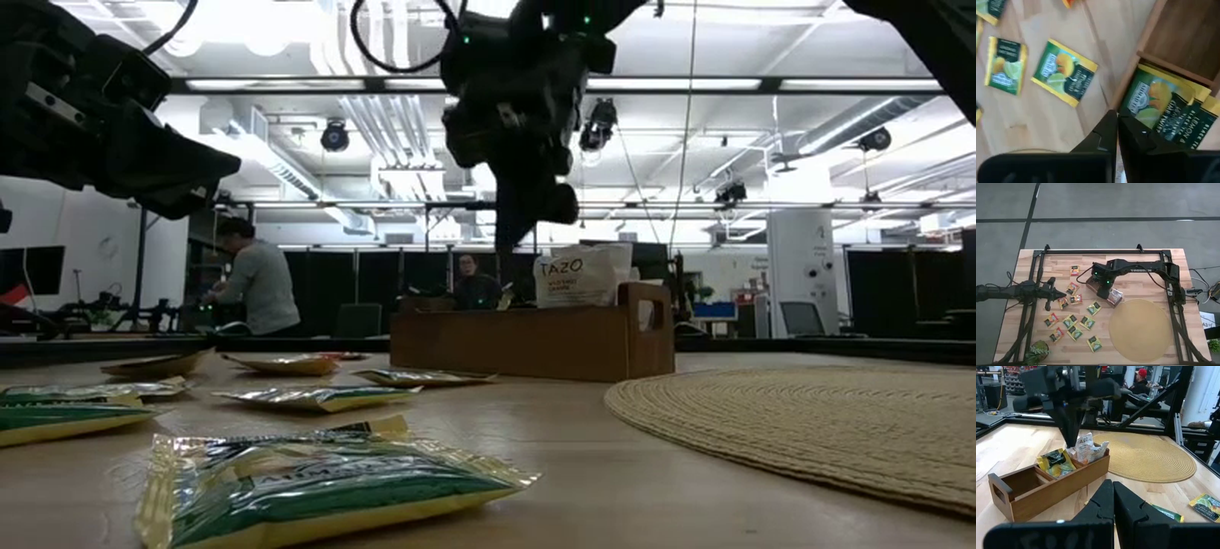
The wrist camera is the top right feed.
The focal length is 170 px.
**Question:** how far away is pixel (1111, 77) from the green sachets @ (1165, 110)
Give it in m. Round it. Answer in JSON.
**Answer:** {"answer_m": 0.08}

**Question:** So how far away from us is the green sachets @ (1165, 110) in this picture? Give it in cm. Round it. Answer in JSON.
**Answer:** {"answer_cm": 14}

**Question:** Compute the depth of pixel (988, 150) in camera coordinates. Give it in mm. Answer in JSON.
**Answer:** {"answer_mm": 286}

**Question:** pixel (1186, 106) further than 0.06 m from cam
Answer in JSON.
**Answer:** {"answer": true}

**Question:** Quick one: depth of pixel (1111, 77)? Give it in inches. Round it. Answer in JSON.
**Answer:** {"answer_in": 8}

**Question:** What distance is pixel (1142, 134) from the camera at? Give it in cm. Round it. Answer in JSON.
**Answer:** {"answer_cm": 7}

